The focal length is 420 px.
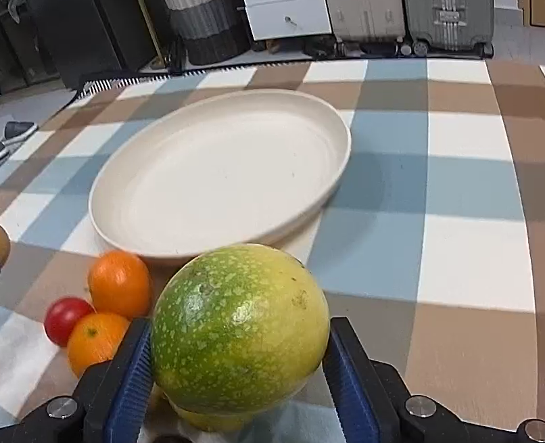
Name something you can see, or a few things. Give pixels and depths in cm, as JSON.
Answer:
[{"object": "green fruit", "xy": [239, 343], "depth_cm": 9.1}]

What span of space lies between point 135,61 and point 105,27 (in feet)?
0.88

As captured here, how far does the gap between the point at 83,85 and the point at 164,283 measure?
2343 millimetres

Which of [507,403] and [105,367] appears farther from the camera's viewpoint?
[507,403]

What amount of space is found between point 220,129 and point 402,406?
32.2 cm

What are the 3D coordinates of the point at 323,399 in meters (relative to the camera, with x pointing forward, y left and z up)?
(0.174, -0.024, -0.080)

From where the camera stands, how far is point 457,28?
136.1cm

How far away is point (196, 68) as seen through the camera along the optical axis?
6.266 feet

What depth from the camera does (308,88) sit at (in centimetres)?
40.5

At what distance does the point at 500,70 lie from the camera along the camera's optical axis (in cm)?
36.6

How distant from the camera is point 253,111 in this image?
0.36m

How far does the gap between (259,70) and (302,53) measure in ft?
4.56

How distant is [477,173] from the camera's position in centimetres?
26.2

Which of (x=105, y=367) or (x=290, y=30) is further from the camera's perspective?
(x=290, y=30)

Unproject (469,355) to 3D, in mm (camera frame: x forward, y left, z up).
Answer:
(173, -94, -62)

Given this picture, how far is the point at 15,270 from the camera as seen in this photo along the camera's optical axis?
0.960 ft

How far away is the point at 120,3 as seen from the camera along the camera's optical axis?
1834 millimetres

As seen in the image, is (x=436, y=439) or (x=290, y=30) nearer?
(x=436, y=439)
